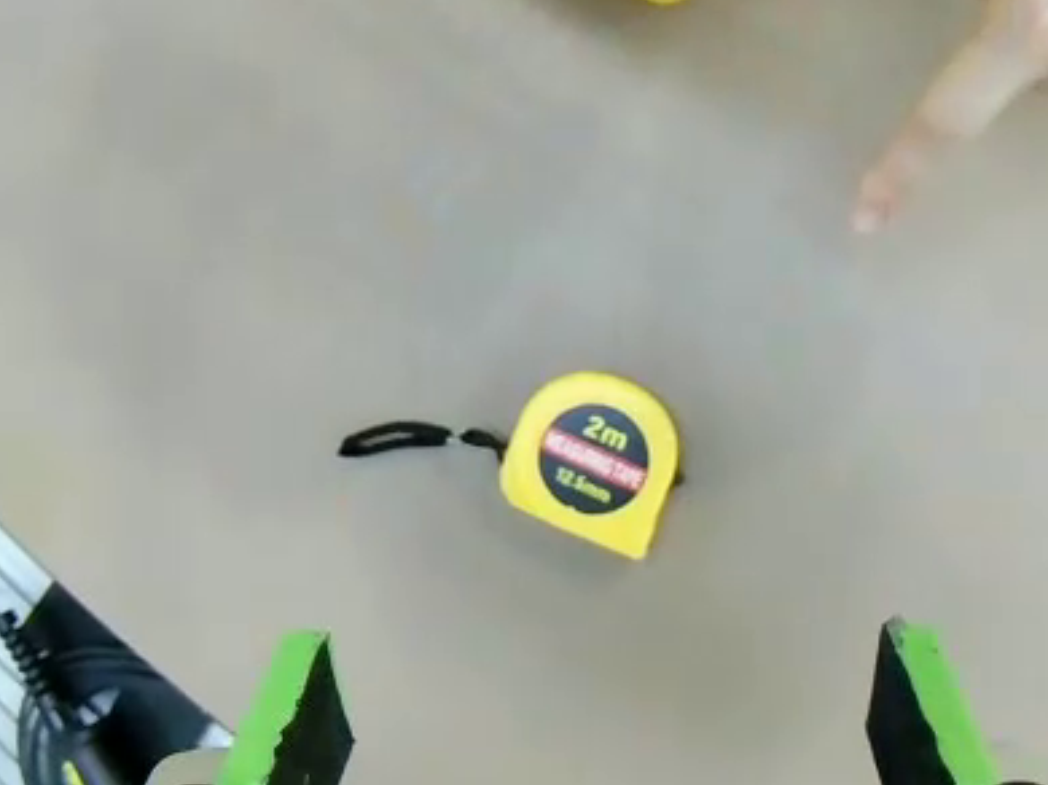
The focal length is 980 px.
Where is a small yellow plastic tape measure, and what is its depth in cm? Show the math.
Pixel: (589, 463)
Edge pixels: (516, 424), (671, 486)
Apparent size = sqrt((671 - 516)^2 + (486 - 424)^2) = 167 px
Physical size ≈ 5.8 cm
Depth = focal length * physical size / apparent size = 980 * 5.8 / 167 = 34.0 cm
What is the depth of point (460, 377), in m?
0.37
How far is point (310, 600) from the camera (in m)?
0.38
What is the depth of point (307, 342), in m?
0.37
